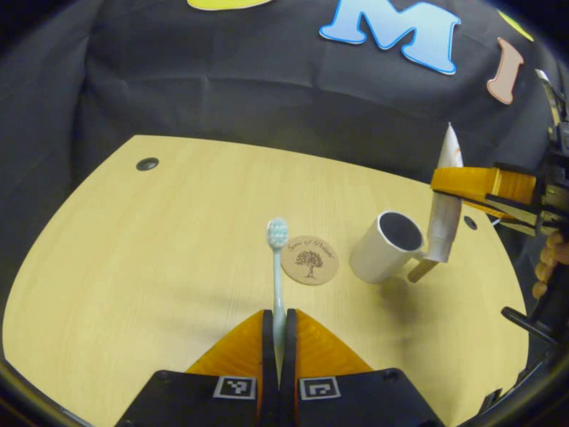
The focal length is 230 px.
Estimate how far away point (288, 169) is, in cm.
55.8
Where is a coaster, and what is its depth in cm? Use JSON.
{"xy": [310, 260], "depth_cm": 37.8}
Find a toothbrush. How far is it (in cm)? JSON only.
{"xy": [278, 230], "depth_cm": 15.7}
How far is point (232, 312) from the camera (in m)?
0.289
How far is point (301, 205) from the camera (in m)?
0.472
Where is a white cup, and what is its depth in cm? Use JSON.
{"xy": [390, 244], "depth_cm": 29.6}
